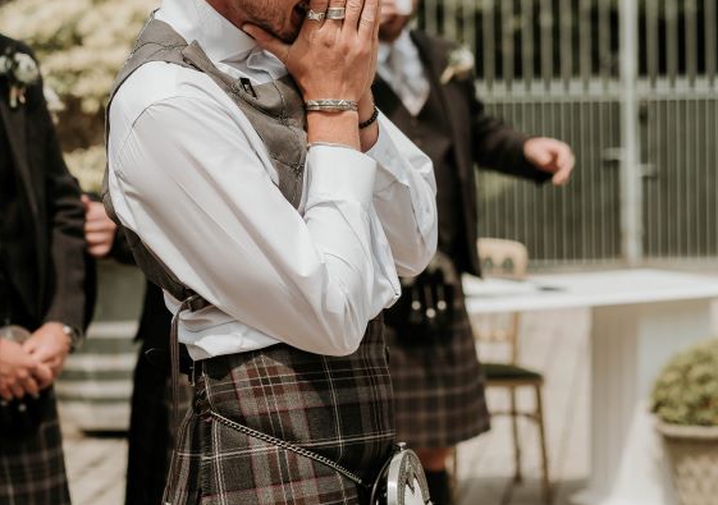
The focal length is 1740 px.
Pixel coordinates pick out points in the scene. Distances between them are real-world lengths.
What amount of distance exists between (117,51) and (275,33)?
18.9 feet

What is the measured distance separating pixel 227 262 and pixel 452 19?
15870 millimetres

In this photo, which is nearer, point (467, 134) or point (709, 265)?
point (467, 134)

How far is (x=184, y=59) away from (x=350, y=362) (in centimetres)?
48

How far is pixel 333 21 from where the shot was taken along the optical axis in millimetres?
2289

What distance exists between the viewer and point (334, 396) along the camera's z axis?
2384 millimetres

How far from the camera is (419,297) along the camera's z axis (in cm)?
502

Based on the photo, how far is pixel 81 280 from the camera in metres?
4.14

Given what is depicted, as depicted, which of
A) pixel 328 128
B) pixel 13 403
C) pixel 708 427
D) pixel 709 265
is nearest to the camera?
pixel 328 128

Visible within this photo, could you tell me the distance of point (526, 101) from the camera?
14.9 m

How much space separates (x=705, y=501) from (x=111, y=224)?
9.90 feet

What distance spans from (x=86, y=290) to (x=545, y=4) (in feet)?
37.9

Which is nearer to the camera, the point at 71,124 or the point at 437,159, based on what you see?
the point at 437,159

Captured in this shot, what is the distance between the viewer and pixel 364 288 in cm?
225

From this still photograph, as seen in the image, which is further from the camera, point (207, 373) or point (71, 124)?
point (71, 124)

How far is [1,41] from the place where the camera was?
412cm

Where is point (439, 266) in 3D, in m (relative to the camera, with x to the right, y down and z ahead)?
(0.23, 0.04, 5.04)

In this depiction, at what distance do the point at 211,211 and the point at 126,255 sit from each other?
7.70 ft

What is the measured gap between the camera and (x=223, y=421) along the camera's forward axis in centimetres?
237

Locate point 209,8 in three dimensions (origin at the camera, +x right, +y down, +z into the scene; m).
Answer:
(-0.21, -0.33, 2.38)

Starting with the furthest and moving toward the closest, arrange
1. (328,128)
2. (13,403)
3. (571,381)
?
(571,381) → (13,403) → (328,128)

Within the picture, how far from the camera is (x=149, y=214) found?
7.52 ft

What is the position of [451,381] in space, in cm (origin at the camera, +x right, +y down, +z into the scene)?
(27, 38, 514)
